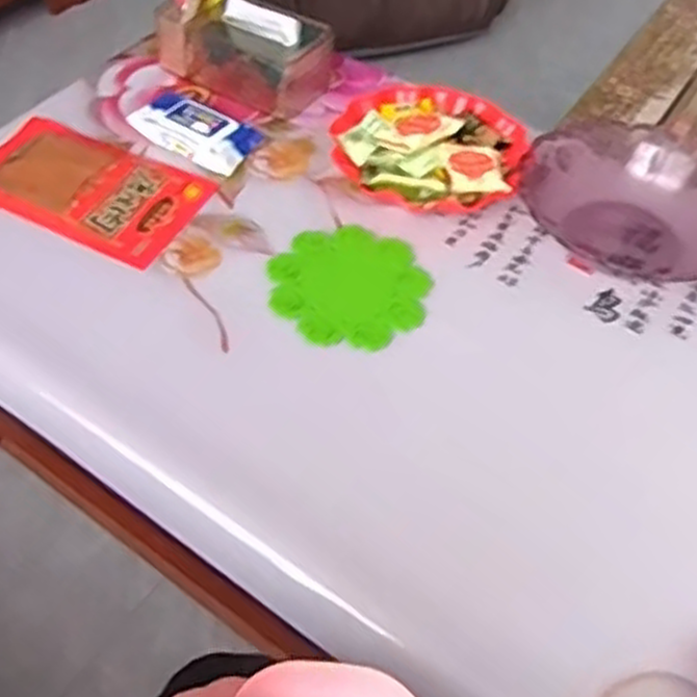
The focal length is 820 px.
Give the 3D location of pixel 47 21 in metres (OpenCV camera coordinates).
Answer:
(-0.706, -0.770, 1.810)

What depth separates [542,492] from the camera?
0.802 m

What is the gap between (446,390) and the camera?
840mm

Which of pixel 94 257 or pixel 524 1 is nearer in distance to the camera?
pixel 94 257

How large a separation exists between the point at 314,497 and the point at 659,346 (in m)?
0.376

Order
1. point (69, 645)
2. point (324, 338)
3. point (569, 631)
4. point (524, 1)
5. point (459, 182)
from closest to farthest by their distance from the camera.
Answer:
point (569, 631) < point (324, 338) < point (459, 182) < point (69, 645) < point (524, 1)

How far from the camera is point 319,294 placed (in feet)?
2.831

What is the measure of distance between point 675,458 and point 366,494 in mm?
280

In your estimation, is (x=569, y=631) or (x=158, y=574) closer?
(x=569, y=631)

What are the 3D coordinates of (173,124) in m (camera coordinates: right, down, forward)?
(-0.219, -0.281, 0.995)

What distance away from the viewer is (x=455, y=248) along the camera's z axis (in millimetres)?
939

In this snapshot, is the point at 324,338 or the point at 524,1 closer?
the point at 324,338

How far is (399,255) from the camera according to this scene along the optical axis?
3.031ft

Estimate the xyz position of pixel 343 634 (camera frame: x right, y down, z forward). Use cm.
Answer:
(-0.8, 26.0, 79.1)

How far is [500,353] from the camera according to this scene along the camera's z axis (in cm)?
86.5

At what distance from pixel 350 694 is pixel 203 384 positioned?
0.353 m

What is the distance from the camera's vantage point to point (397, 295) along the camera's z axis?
882 mm

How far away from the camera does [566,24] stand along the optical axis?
2.087m

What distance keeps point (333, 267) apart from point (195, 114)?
0.290 meters

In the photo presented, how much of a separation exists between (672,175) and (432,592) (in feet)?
1.743

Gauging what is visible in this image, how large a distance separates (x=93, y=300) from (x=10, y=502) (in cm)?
43.8

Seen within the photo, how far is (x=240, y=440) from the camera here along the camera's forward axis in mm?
824

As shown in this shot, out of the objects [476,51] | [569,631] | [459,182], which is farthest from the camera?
[476,51]
